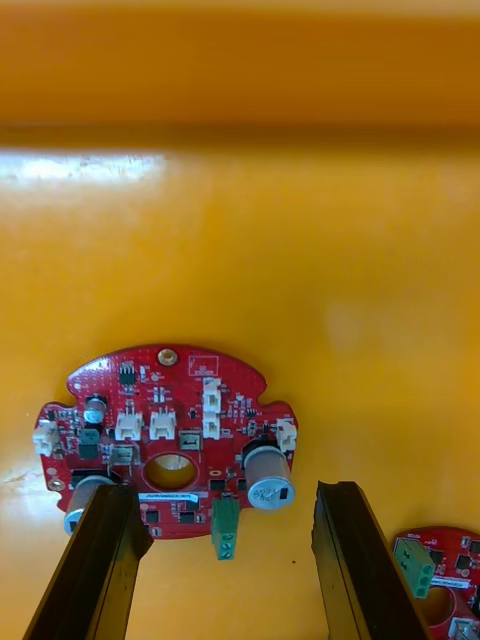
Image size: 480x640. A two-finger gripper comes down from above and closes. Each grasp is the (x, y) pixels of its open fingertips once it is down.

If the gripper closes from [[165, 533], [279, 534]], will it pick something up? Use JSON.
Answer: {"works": true}

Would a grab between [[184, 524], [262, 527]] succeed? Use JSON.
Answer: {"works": true}

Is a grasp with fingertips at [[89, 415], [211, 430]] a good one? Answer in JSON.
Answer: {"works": false, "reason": "blocked"}

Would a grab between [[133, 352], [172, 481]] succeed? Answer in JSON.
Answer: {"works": true}

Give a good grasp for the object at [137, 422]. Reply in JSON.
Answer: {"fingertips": [[146, 387], [149, 456]]}

